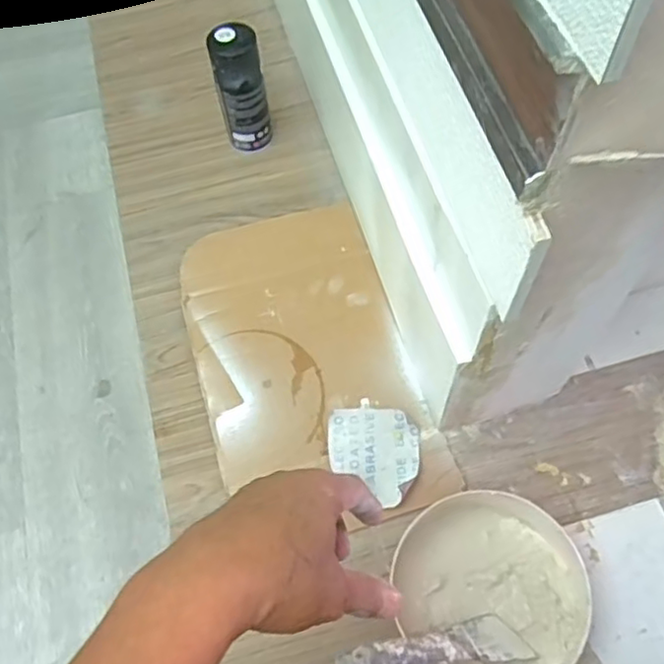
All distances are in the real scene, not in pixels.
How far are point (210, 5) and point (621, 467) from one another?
0.923 metres

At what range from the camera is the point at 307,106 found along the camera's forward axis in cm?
93.2

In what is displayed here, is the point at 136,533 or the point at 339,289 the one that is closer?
the point at 136,533

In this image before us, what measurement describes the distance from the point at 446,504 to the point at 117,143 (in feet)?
2.223

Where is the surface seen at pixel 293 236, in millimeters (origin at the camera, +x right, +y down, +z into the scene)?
(-51, -124, 839)

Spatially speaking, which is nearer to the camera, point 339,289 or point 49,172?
point 339,289

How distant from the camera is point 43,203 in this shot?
88.3 cm

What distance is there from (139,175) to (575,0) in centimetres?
73.3

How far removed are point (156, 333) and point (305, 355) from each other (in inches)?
7.44

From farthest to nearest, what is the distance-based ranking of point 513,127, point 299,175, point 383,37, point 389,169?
point 299,175
point 389,169
point 383,37
point 513,127

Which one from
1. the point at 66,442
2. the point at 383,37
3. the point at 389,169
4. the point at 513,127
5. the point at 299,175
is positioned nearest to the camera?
the point at 513,127

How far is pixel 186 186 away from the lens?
2.932 ft

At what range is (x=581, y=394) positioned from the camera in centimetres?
73.8

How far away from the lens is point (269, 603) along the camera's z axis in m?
0.292

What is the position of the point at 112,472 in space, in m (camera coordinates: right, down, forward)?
(-0.244, 0.156, 0.717)

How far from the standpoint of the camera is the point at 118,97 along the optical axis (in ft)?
3.159

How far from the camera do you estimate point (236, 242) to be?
2.720 ft

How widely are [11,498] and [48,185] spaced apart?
43.1 centimetres

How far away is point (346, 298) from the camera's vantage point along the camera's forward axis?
0.796 m

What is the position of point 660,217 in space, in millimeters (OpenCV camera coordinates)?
(217, -76, 425)

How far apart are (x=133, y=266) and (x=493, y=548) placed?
1.810ft

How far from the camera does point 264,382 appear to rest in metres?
0.746

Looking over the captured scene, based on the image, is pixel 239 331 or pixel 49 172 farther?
pixel 49 172
